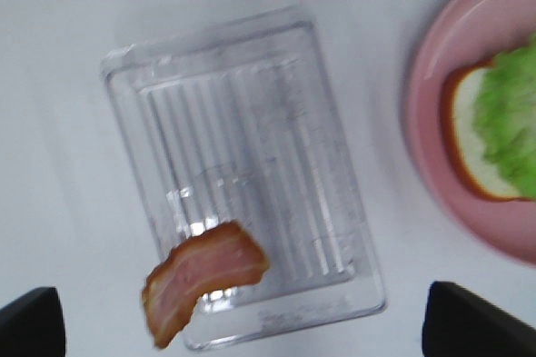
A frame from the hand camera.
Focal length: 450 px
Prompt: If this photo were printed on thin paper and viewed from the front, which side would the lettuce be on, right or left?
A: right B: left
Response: A

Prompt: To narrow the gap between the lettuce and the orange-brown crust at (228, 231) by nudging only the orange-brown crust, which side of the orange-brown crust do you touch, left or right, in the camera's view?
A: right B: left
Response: B

